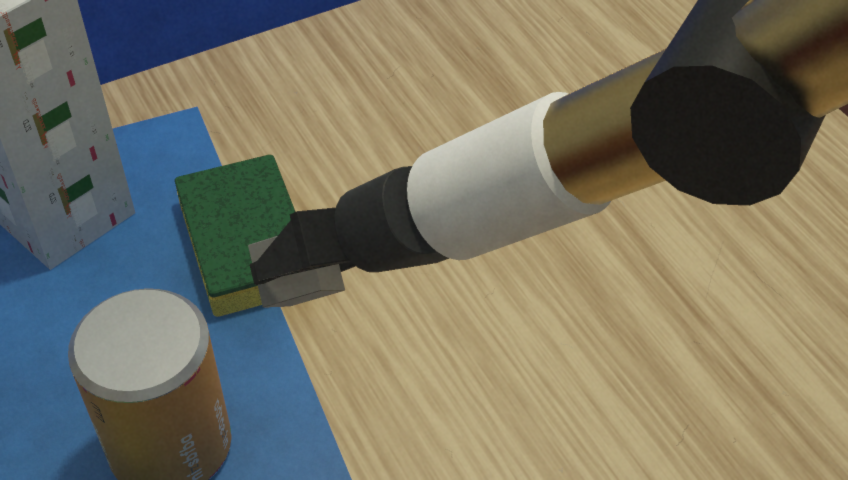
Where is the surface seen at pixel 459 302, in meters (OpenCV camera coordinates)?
(0.024, 0.042, 0.760)

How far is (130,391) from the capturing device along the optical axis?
22.88 inches

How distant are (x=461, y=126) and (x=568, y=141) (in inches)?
18.70

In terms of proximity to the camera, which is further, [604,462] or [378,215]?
[604,462]

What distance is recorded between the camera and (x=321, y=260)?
464 mm

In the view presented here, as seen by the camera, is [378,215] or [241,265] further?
[241,265]

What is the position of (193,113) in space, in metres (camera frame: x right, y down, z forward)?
(-0.178, -0.098, 0.877)

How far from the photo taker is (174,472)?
641 millimetres

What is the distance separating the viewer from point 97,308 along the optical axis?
615 mm

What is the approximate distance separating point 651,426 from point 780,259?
17.2 cm

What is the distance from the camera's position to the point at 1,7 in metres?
0.636

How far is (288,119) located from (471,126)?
141 mm

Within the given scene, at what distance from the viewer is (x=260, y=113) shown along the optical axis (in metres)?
0.878

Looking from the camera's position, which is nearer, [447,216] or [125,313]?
[447,216]

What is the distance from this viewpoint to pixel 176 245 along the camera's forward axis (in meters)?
0.789

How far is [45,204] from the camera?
736 mm

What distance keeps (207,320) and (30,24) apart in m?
0.218
